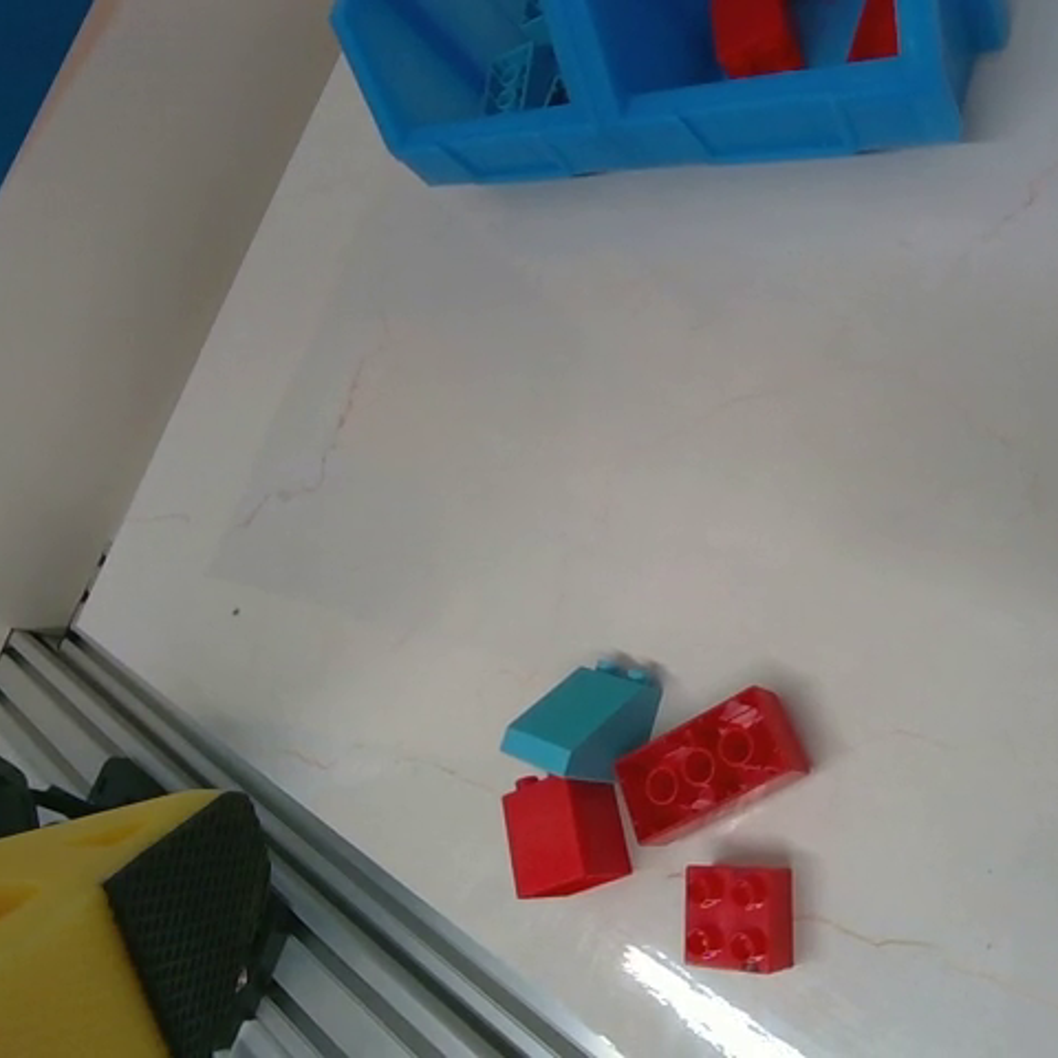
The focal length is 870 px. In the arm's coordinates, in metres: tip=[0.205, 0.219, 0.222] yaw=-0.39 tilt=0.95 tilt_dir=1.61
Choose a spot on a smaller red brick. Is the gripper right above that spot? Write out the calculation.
Smaller red brick: pixel (567, 849)
Going straight down, the gripper lands at: (1012, 856)
Error right in the image ≈ -0.147 m
Error up in the image ≈ 0.002 m
Image right, in the arm's axes = (cos(yaw), sin(yaw)) = (cos(-0.39), sin(-0.39)) = (0.925, -0.380)
Image up, in the arm's axes = (-sin(yaw), cos(yaw)) = (0.380, 0.925)
Move = error right · image right + error up · image up = -0.147 · (0.925, -0.380) + 0.002 · (0.380, 0.925) = (-0.135, 0.058) m
Target = tip + move = (0.205, 0.219) + (-0.135, 0.058) = (0.070, 0.277) m
Distance to move = √((-0.135)² + 0.058²) = 0.147 m
Lined up (within 0.02 m)? 0.147 ≥ 0.02, so no
